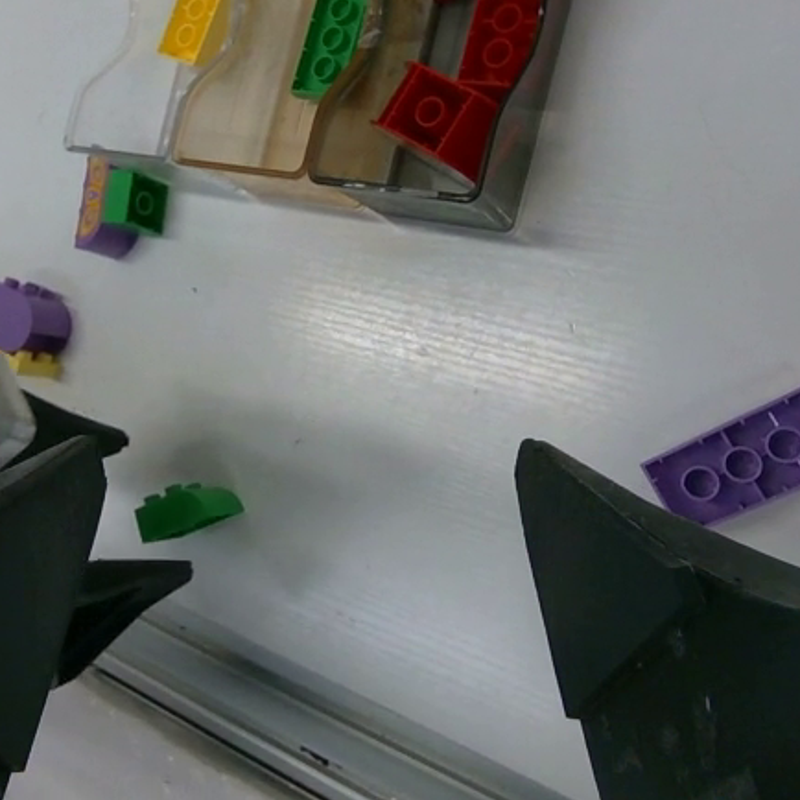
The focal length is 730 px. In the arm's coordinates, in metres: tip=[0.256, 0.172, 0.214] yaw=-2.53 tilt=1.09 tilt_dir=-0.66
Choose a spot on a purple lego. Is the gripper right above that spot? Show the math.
Purple lego: at (775, 450)
Spot straight below the gripper: (545, 462)
Error right in the image ≈ 0.088 m
Error up in the image ≈ 0.003 m
Image right, in the arm's axes = (cos(yaw), sin(yaw)) = (cos(-2.53), sin(-2.53)) = (-0.819, -0.574)
Image up, in the arm's axes = (-sin(yaw), cos(yaw)) = (0.574, -0.819)
Move = error right × image right + error up × image up = 0.088 × (-0.819, -0.574) + 0.003 × (0.574, -0.819) = (-0.070, -0.053) m
Goal = tip + move = (0.256, 0.172) + (-0.070, -0.053) = (0.186, 0.119) m
Length of the move = √((-0.070)² + (-0.053)²) = 0.088 m
Lined up (within 0.02 m)? 0.088 ≥ 0.02, so no
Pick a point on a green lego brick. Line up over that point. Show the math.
Green lego brick: at (338, 19)
Spot straight below the gripper: (545, 462)
Error right in the image ≈ -0.090 m
Error up in the image ≈ 0.227 m
Image right, in the arm's axes = (cos(yaw), sin(yaw)) = (cos(-2.53), sin(-2.53)) = (-0.819, -0.574)
Image up, in the arm's axes = (-sin(yaw), cos(yaw)) = (0.574, -0.819)
Move = error right × image right + error up × image up = -0.090 × (-0.819, -0.574) + 0.227 × (0.574, -0.819) = (0.204, -0.134) m
Goal = tip + move = (0.256, 0.172) + (0.204, -0.134) = (0.460, 0.038) m
Length of the move = √(0.204² + (-0.134)²) = 0.244 m
Lined up already (within 0.02 m)? 0.244 ≥ 0.02, so no
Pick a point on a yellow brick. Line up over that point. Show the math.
Yellow brick: at (194, 37)
Spot straight below the gripper: (545, 462)
Error right in the image ≈ -0.177 m
Error up in the image ≈ 0.238 m
Image right, in the arm's axes = (cos(yaw), sin(yaw)) = (cos(-2.53), sin(-2.53)) = (-0.819, -0.574)
Image up, in the arm's axes = (-sin(yaw), cos(yaw)) = (0.574, -0.819)
Move = error right × image right + error up × image up = -0.177 × (-0.819, -0.574) + 0.238 × (0.574, -0.819) = (0.282, -0.093) m
Goal = tip + move = (0.256, 0.172) + (0.282, -0.093) = (0.538, 0.079) m
Length of the move = √(0.282² + (-0.093)²) = 0.297 m
Lined up already (within 0.02 m)? 0.297 ≥ 0.02, so no
